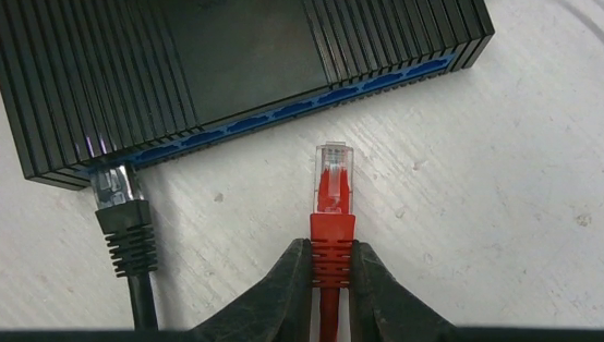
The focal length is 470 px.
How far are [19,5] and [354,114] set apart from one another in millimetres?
104

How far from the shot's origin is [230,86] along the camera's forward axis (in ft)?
0.449

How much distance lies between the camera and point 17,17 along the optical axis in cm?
14.2

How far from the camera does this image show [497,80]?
15.9 cm

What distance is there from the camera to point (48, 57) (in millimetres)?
142

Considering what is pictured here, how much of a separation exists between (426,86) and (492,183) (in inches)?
1.56

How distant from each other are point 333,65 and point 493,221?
0.074 metres

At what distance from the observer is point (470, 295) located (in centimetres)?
15.0

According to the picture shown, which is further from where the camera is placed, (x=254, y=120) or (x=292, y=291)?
(x=254, y=120)

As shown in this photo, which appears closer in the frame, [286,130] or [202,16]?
[202,16]

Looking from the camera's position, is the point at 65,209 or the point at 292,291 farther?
the point at 65,209

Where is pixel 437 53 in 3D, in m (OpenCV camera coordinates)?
(0.039, -0.034, 0.136)

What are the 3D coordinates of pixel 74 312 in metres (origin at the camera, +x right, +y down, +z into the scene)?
(-0.074, 0.046, 0.158)

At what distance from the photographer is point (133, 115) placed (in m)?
0.137

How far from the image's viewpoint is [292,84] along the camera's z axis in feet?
0.446

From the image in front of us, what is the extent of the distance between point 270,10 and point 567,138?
0.106m

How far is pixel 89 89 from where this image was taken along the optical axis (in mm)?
139

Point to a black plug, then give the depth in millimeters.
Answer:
(119, 207), 144 millimeters

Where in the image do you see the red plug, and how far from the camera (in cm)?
(330, 190), 14.1 cm
